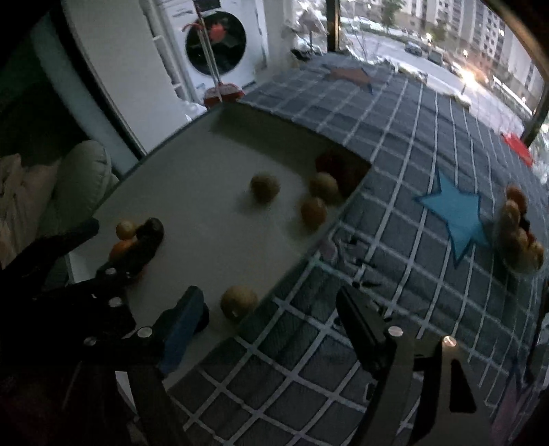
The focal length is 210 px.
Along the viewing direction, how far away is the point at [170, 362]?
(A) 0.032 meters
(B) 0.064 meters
B
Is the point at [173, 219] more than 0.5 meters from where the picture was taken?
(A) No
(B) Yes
A
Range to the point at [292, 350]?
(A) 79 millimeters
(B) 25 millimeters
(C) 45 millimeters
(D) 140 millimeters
D
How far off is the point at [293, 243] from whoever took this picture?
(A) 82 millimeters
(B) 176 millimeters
B
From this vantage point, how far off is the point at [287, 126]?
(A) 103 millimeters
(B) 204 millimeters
B
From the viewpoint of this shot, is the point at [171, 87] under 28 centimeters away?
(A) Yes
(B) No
B
